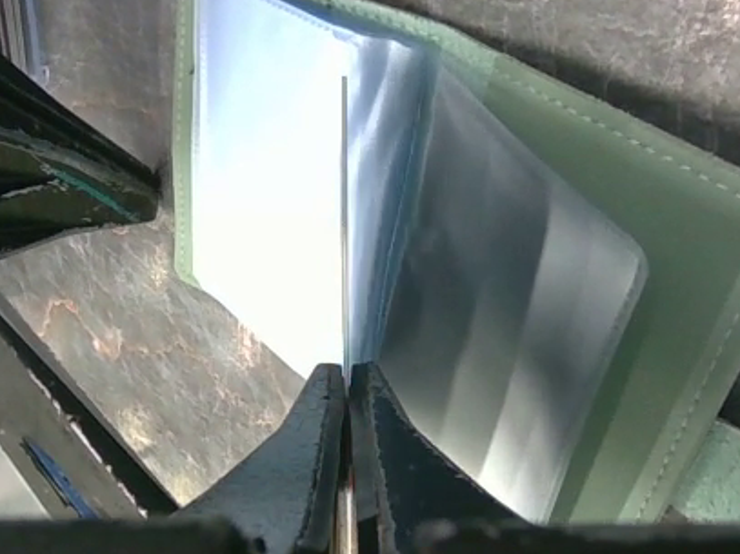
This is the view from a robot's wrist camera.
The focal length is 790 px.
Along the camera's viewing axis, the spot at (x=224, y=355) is 25.8cm out.
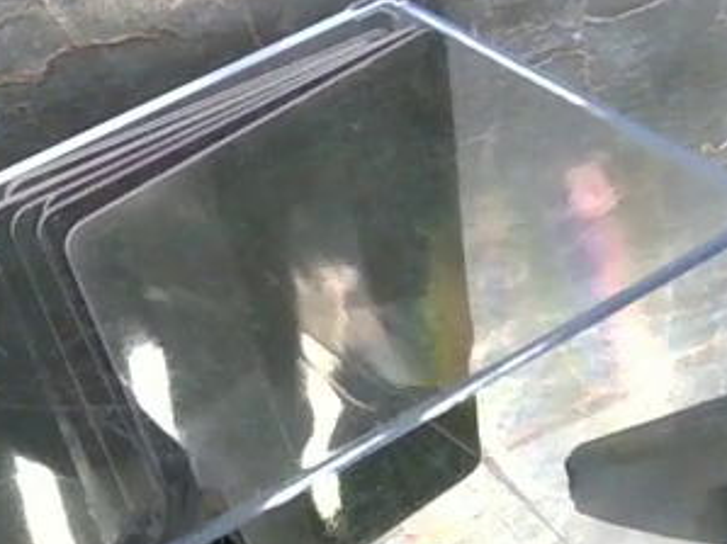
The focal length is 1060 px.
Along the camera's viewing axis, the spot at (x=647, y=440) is 15.6cm out.
